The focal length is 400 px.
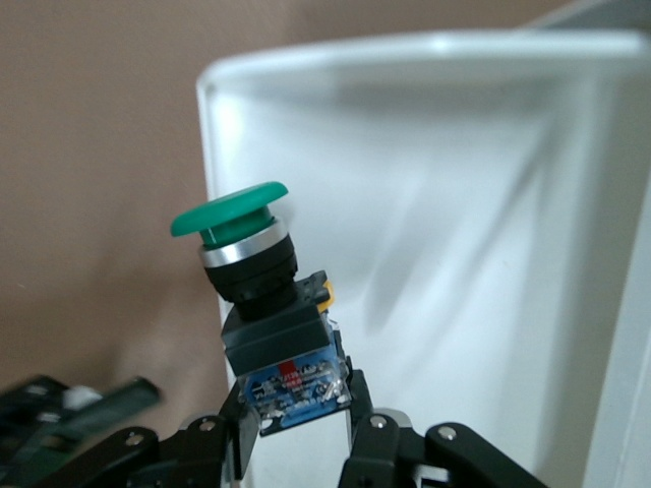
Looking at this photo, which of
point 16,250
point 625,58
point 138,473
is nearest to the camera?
point 138,473

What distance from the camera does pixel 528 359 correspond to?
0.24m

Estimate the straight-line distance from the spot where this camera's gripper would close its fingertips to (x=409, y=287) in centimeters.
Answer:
11.6

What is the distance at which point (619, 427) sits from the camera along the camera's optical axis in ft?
0.71

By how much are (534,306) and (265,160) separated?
0.609 feet

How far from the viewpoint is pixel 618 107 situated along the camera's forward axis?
212mm

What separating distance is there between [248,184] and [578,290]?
20.3 cm

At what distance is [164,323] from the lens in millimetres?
272

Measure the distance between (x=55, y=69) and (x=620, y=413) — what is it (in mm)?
370

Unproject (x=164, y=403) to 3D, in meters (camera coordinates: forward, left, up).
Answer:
(0.291, 0.122, -0.117)

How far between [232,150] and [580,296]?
22.0cm

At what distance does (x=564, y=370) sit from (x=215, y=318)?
0.744 ft

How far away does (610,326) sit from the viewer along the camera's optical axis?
0.716 feet

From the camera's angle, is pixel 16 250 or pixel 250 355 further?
pixel 16 250

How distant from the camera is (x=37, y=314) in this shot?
261 mm

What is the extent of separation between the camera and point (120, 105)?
22.9 centimetres

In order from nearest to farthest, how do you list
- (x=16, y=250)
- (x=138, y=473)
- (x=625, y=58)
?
1. (x=138, y=473)
2. (x=625, y=58)
3. (x=16, y=250)

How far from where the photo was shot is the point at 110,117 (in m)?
0.23

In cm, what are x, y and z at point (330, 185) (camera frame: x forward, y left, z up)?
(23.8, -0.1, 3.6)

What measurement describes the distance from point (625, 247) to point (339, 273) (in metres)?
0.16

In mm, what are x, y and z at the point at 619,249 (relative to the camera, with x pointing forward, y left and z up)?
(210, -157, -2)

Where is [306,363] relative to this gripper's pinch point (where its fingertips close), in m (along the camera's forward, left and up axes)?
(-0.040, -0.004, 0.023)

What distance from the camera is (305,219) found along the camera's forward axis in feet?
0.79

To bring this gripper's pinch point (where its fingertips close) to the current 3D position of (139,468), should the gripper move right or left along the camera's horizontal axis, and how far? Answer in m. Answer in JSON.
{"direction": "left", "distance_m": 0.039}

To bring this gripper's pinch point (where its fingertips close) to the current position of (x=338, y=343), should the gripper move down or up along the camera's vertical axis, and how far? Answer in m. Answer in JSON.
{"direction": "up", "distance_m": 0.025}

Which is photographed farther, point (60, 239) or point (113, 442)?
point (60, 239)

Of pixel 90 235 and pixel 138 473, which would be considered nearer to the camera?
pixel 138 473
